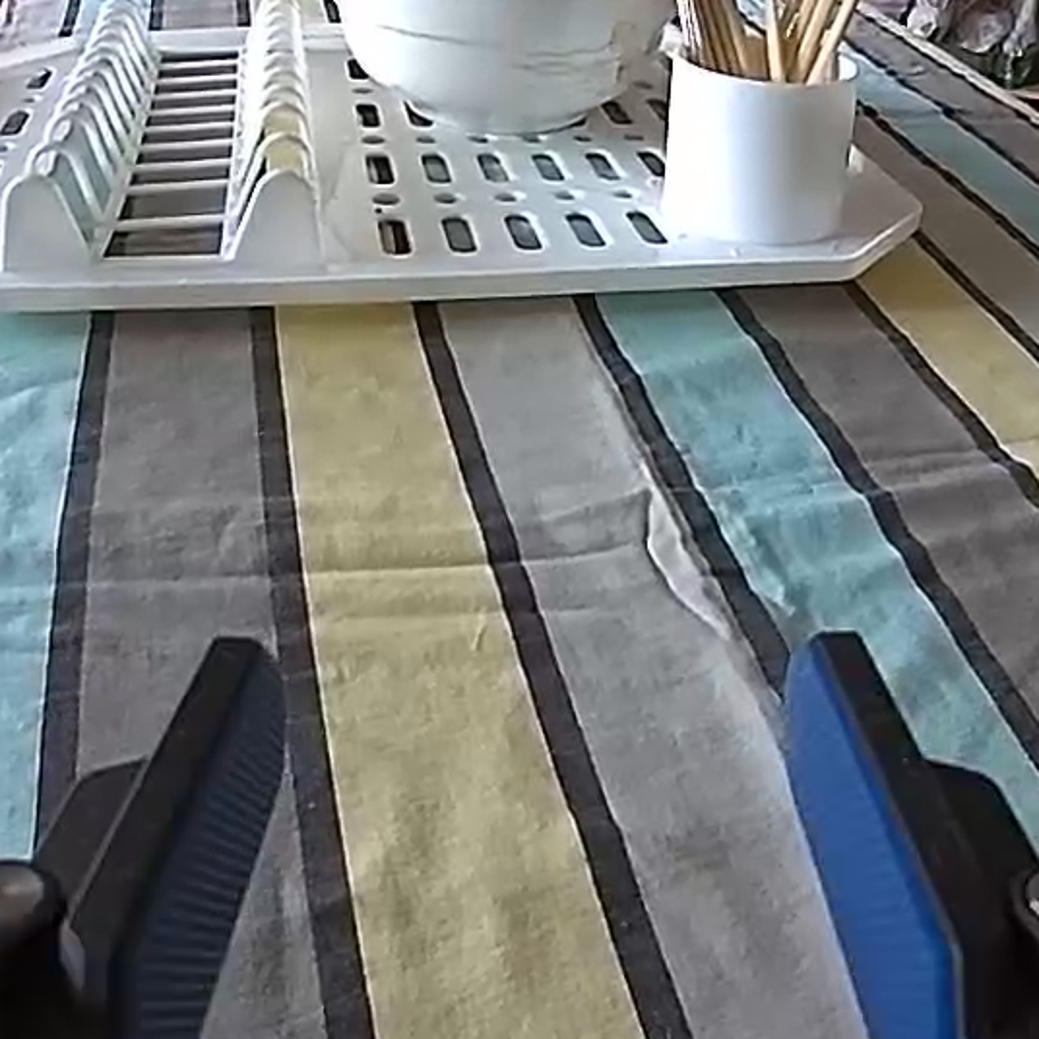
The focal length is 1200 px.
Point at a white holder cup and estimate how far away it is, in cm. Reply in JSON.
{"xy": [755, 154], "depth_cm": 39.7}
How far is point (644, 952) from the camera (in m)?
0.190
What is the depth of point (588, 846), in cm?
20.9
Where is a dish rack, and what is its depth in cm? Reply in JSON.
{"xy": [130, 163], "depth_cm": 45.2}
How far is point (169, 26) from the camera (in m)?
0.626
